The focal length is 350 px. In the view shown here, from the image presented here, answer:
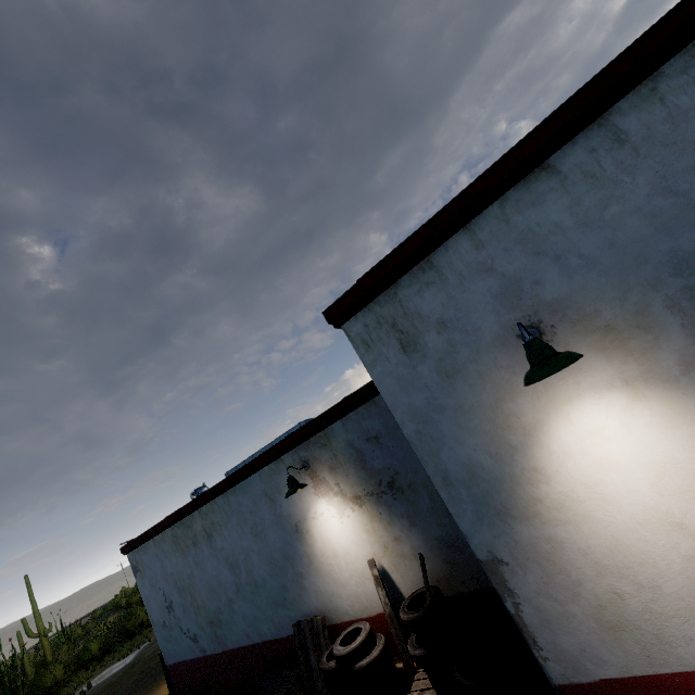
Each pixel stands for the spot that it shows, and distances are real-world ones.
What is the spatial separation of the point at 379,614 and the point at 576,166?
23.0 ft

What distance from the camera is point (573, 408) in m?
2.99

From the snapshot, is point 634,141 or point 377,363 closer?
point 634,141

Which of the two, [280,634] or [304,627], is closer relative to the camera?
[304,627]

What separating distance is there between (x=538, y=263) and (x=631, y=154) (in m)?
0.98

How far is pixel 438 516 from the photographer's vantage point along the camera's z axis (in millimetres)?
5355

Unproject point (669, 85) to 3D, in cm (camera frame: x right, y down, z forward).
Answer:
(236, -192, 255)

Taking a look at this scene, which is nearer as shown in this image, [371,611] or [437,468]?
[437,468]

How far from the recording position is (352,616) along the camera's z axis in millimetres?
6320

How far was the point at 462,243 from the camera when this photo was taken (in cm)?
337

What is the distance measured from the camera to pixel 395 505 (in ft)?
18.7

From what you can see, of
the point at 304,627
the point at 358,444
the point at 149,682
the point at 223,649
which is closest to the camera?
the point at 358,444

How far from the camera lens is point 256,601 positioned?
300 inches

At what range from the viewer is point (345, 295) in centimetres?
397

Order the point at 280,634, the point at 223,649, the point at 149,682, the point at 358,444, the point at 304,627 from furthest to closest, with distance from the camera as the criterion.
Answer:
the point at 149,682, the point at 223,649, the point at 280,634, the point at 304,627, the point at 358,444

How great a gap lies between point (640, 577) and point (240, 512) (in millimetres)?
7010

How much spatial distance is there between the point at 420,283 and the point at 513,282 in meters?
0.87

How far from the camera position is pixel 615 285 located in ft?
9.15

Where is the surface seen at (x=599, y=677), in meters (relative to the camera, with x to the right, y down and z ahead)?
(2.20, 2.87, 3.03)

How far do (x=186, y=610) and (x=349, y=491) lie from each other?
6657 mm

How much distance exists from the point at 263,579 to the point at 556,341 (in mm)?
7616

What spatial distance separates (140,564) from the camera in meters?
10.0

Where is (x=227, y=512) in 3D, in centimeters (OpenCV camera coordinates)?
(-273, 374, 791)
